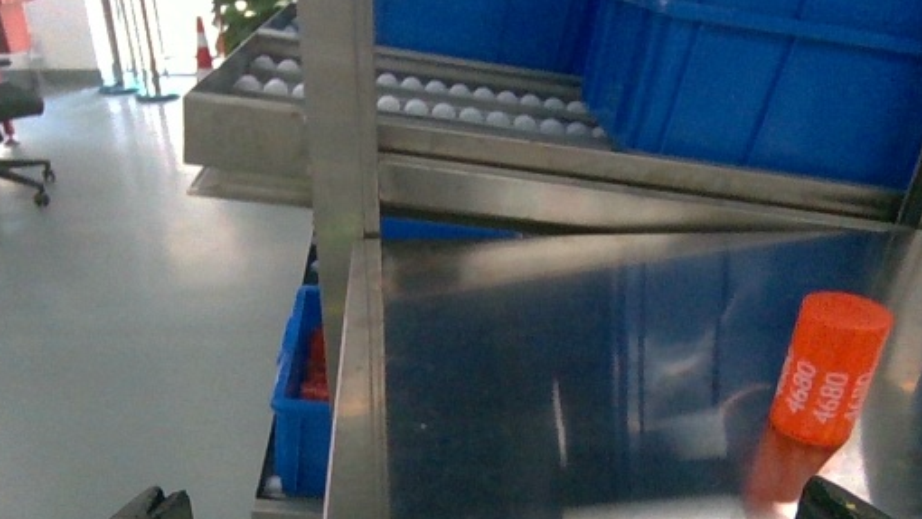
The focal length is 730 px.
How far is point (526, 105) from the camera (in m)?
1.08
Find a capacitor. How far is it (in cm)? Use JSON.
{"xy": [827, 369], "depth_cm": 41.4}
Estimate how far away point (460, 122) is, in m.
0.95
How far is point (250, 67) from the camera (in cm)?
104.4
